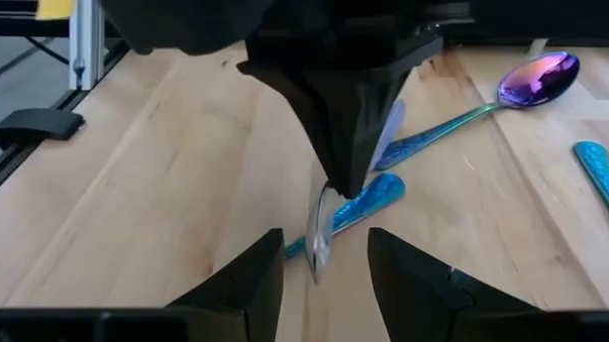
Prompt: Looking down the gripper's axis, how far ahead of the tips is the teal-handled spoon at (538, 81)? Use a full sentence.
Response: Only counting the approach direction, the teal-handled spoon at (538, 81) is forward of the fingertip plane by 16.8 cm.

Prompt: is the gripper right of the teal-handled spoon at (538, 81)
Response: No.

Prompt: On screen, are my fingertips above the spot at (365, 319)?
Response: Yes.

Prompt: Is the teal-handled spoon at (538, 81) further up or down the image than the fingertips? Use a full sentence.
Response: In the image, the teal-handled spoon at (538, 81) appears further up.

